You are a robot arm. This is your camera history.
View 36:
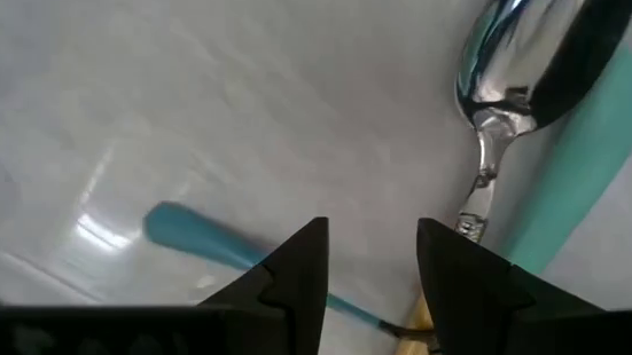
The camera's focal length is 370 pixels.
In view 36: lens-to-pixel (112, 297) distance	17.9 centimeters
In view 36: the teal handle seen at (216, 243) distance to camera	16.0 centimeters
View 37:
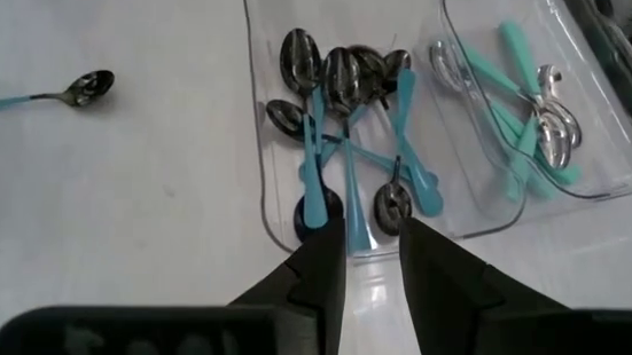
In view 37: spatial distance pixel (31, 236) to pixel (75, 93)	13.3 centimeters
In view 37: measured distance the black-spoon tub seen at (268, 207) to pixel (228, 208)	3.5 centimeters
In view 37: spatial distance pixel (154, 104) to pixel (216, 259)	16.8 centimeters
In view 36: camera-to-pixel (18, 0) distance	12.6 centimeters
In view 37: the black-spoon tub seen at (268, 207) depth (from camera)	33.6 centimeters
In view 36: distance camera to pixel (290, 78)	12.7 centimeters
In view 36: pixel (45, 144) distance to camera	14.8 centimeters
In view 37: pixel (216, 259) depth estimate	31.5 centimeters
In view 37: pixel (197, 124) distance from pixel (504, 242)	31.1 centimeters
